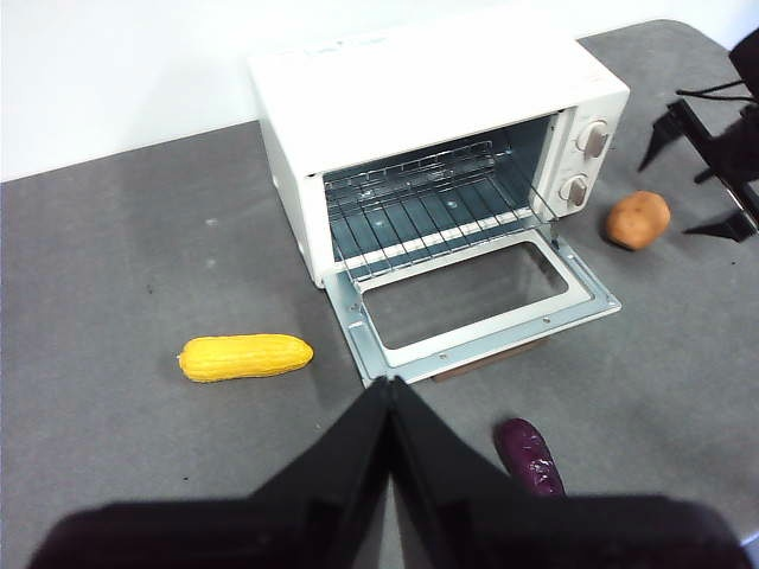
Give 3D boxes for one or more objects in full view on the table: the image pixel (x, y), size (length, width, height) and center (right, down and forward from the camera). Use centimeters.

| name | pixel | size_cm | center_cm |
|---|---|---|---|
| yellow corn | [225, 357] | [13.2, 3.8, 4.3] | [-14.0, 8.1, 57.6] |

